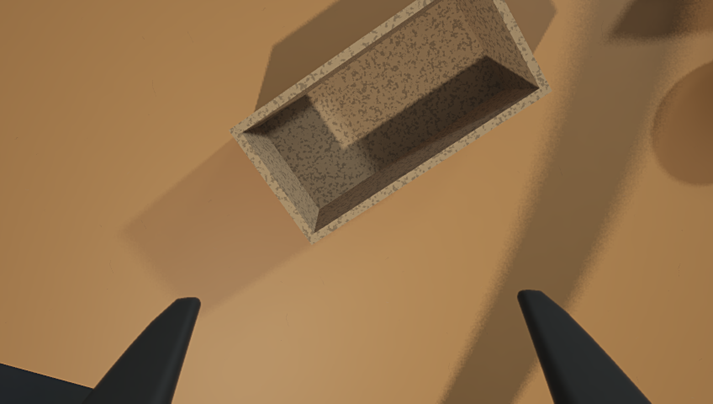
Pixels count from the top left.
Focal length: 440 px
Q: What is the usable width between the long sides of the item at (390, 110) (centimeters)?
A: 8.7
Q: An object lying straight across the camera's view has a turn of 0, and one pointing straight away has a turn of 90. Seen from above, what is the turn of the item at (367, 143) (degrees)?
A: 33
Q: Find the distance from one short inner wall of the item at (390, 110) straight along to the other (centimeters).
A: 18.6
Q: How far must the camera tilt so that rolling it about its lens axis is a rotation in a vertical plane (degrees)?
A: 76
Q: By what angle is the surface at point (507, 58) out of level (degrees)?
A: 90
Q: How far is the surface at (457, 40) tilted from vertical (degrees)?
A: 90
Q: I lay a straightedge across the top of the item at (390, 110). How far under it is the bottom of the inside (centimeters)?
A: 6.8
